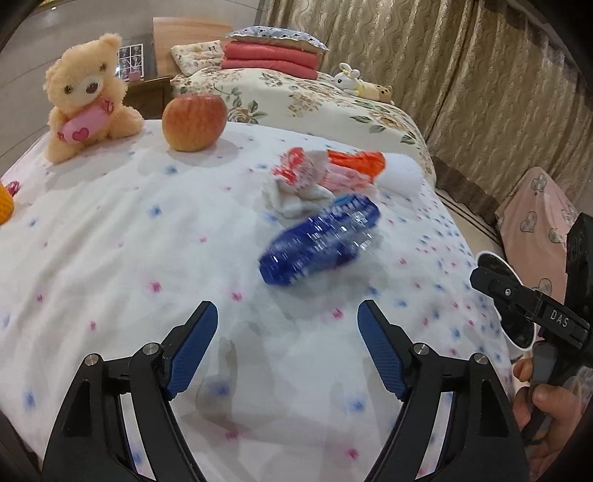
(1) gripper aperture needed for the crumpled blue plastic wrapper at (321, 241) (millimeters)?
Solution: It's about 38 mm across.
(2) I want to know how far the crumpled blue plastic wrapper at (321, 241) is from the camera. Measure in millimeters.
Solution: 143 mm, roughly.
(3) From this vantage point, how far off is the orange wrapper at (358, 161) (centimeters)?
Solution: Its depth is about 24.6 cm.
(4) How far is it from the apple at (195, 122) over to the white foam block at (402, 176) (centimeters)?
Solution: About 27.6 cm.
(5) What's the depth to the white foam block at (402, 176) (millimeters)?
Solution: It's about 270 mm away.
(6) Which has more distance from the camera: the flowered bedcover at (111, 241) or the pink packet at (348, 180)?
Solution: The pink packet.
